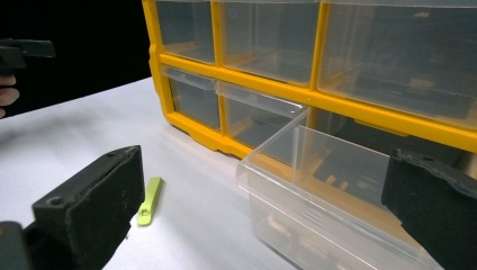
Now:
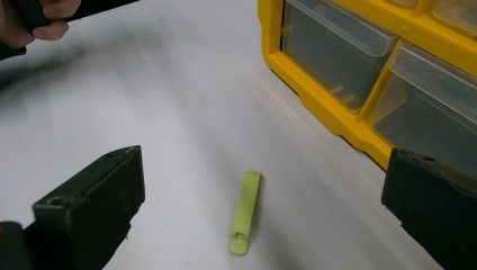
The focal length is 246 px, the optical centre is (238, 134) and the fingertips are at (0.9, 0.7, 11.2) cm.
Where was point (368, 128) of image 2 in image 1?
[230, 139]
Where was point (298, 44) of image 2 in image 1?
[186, 105]
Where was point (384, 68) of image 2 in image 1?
[217, 95]
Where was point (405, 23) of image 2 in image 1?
[214, 71]
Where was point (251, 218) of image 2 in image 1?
[152, 200]
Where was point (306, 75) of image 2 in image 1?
[192, 121]
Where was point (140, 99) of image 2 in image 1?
[67, 156]
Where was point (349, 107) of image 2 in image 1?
[217, 130]
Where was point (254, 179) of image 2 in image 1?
[156, 181]
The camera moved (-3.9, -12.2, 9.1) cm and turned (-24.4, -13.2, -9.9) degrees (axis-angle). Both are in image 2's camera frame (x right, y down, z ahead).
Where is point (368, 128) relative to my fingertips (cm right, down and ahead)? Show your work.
Same point in image 1: (230, 139)
Lens distortion: small
With the camera's turn undone = (230, 139) rotated by (24.4, 13.2, 9.9) degrees = (299, 31)
Shift in y = 31 − 128 = -97 px
Pixels from centre = 31 − 134 = -103 px
Depth = (focal length × move down − pixels from centre × move ahead) ÷ shift = (246 × (-12.2) − (-103) × 9.1) ÷ (-97) = (-3001.2 − (-937.3)) ÷ (-97) = -2063.9 ÷ (-97) = 21.3 cm
Right of the camera = (x − centre x) × depth ÷ focal length = (368 − 238) × 21.3 ÷ 246 = 11.3 cm
Down from the camera = (y − centre y) × depth ÷ focal length = (128 − 134) × 21.3 ÷ 246 = -0.5 cm
From the fingertips = (right, down, depth) − fingertips = (11.3, -0.5, 21.3) − (0.9, 0.7, 11.2) = (10.4, -1.2, 10.1) cm
Between the fingers? no
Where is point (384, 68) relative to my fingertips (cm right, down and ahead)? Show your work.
Same point in image 1: (217, 95)
Lens distortion: small
With the camera's turn undone = (217, 95) rotated by (24.4, 13.2, 9.9) degrees = (295, -28)
Shift in y = -28 − 68 = -96 px
Pixels from centre = -28 − 134 = -162 px
Depth = (focal length × move down − pixels from centre × move ahead) ÷ shift = (246 × (-12.2) − (-162) × 9.1) ÷ (-96) = (-3001.2 − (-1474.2)) ÷ (-96) = -1527 ÷ (-96) = 15.9 cm
Right of the camera ≈ 9.6 cm
Down from the camera ≈ -4.4 cm
From the fingertips = (right, down, depth) − fingertips = (9.6, -4.4, 15.9) − (0.9, 0.7, 11.2) = (8.7, -5.1, 4.7) cm
Between the fingers? no
